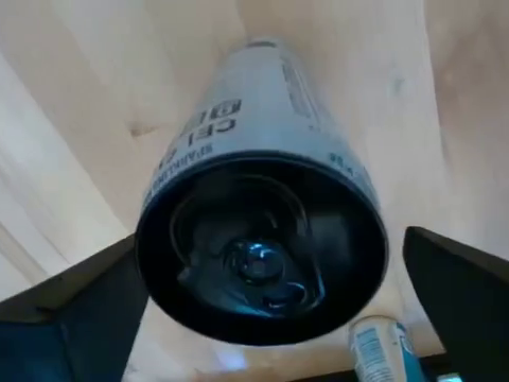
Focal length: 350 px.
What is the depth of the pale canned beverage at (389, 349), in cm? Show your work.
Real size ≈ 4.7 cm
Edge pixels: (351, 349), (411, 349)
Apparent size = 411 - 351 = 60 px
Distance from the camera = focal length · real size / apparent size = 350 · 4.7 / 60 = 27.4 cm
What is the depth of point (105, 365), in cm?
7.8
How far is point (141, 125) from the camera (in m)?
0.221
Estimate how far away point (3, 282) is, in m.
0.304
